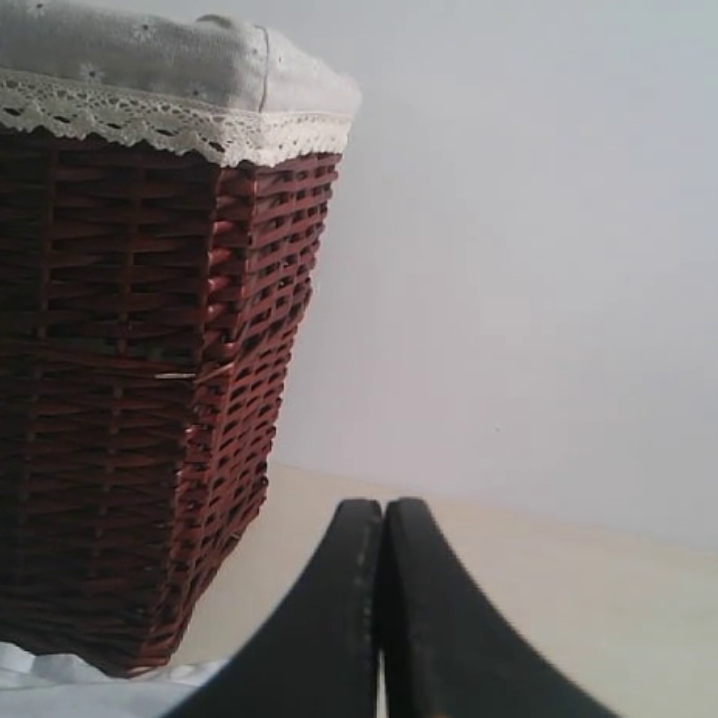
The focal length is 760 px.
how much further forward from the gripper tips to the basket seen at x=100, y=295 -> 10.2 inches.
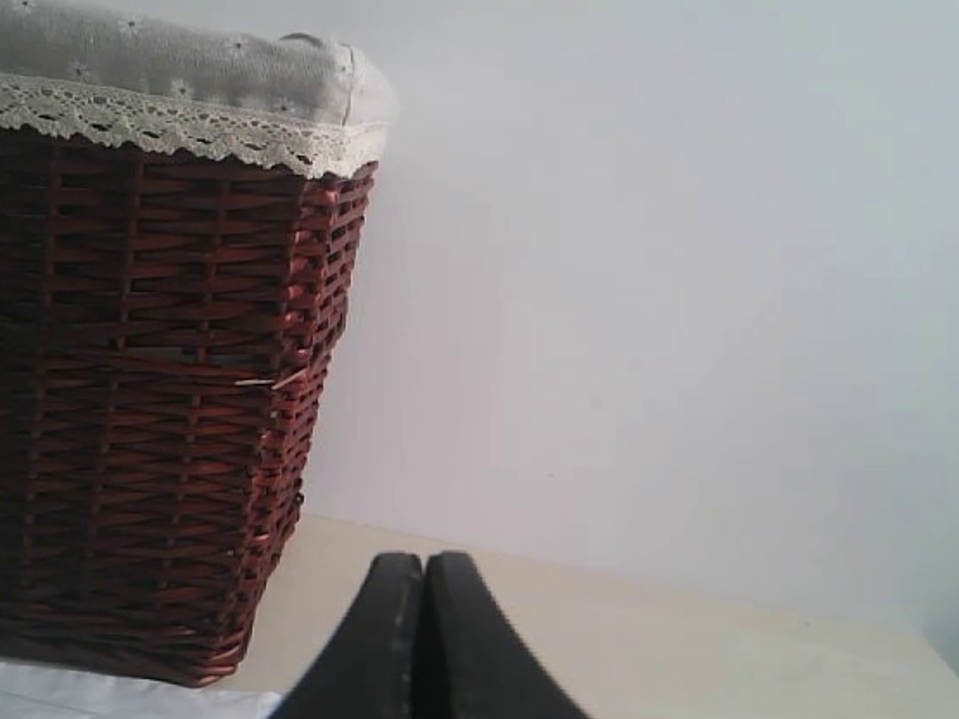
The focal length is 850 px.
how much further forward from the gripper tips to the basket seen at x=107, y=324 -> 12.6 inches.
